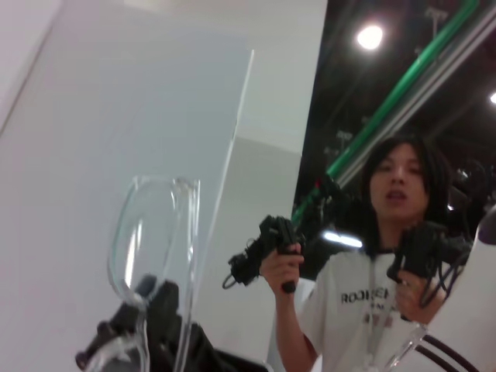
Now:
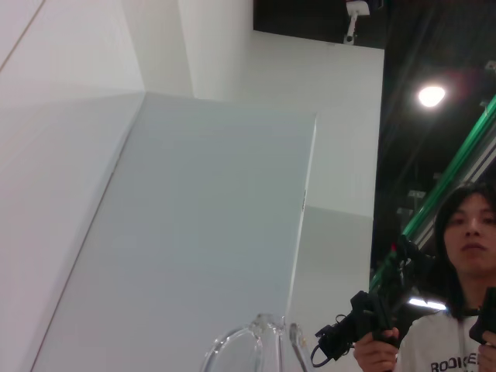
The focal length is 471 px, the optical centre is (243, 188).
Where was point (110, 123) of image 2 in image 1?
[23, 23]
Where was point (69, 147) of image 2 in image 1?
out of view
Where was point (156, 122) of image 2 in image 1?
[78, 27]
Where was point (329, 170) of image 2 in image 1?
[264, 103]
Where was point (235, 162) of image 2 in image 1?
[165, 82]
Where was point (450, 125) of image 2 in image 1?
[384, 70]
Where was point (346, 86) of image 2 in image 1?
[289, 17]
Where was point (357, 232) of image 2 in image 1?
[285, 167]
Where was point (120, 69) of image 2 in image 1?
out of view
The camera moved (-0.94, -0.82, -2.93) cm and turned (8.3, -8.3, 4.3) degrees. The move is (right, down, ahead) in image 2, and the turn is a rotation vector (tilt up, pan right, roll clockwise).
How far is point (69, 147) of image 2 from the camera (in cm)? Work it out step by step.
Same point in image 1: out of view, so can't triangulate
Depth ≈ 77.5 cm
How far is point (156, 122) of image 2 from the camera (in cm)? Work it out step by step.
Same point in image 1: (78, 27)
Lens distortion: small
With the camera's turn undone = (78, 27) rotated by (-8.3, 8.3, -4.3) degrees = (148, 114)
Shift in x = 148 − 156 = -8 px, too small to triangulate
Depth ≈ 103.0 cm
